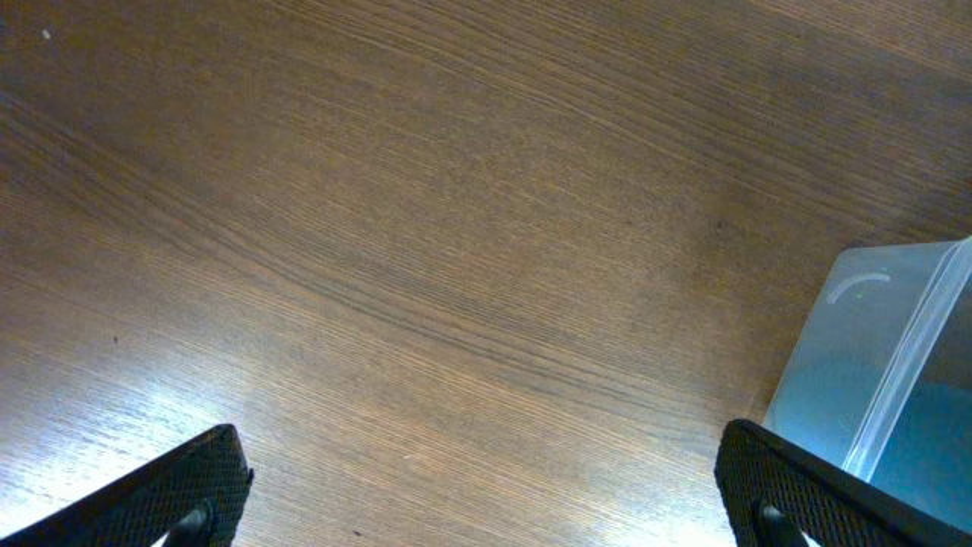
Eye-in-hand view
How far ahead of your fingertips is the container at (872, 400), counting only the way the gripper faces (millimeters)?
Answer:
94 mm
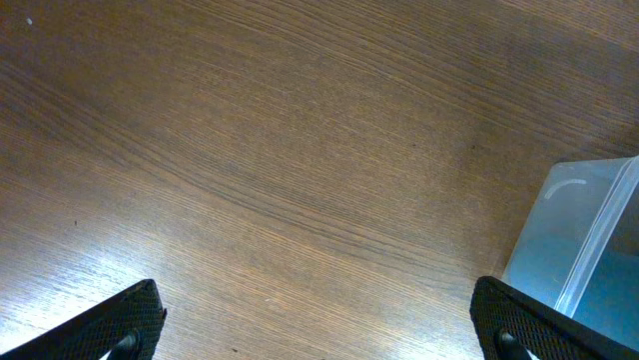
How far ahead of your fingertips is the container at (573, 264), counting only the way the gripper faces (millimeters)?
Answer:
92 mm
